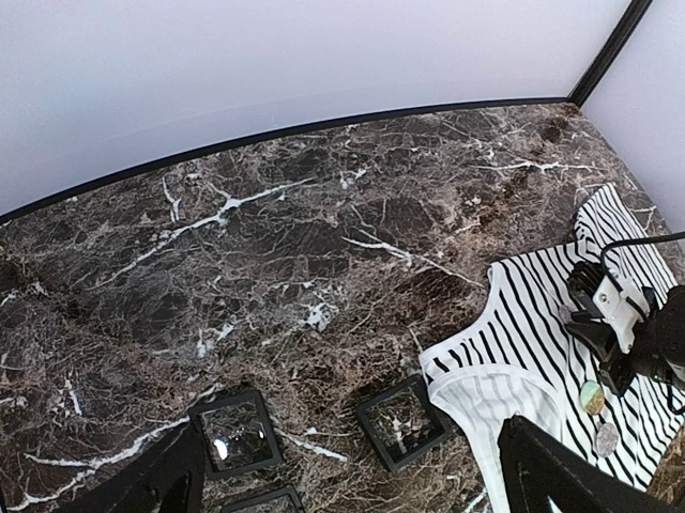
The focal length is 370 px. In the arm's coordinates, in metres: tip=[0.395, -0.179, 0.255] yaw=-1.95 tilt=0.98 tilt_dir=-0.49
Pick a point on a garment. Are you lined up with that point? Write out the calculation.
Garment: at (515, 363)
Spot straight below the gripper: (304, 454)
Error right in the image ≈ 0.224 m
Error up in the image ≈ 0.081 m
Image right, in the arm's axes = (cos(yaw), sin(yaw)) = (cos(-1.95), sin(-1.95)) = (-0.370, -0.929)
Image up, in the arm's axes = (-sin(yaw), cos(yaw)) = (0.929, -0.370)
Move = error right × image right + error up × image up = 0.224 × (-0.370, -0.929) + 0.081 × (0.929, -0.370) = (-0.008, -0.238) m
Target = tip + move = (0.395, -0.179) + (-0.008, -0.238) = (0.387, -0.417) m
Distance to move = √((-0.008)² + (-0.238)²) = 0.238 m
Lined up (within 0.02 m)? 0.238 ≥ 0.02, so no
